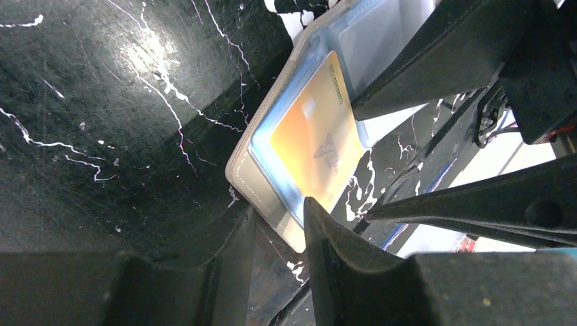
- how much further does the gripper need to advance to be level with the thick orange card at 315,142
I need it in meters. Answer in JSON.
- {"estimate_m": 0.024}
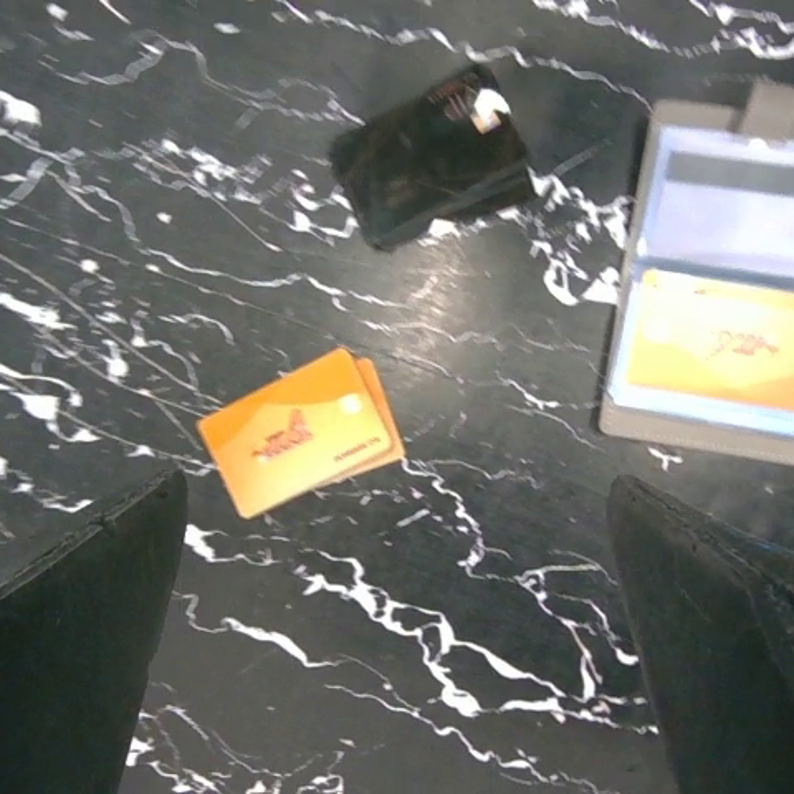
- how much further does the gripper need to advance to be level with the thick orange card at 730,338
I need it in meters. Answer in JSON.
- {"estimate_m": 0.154}
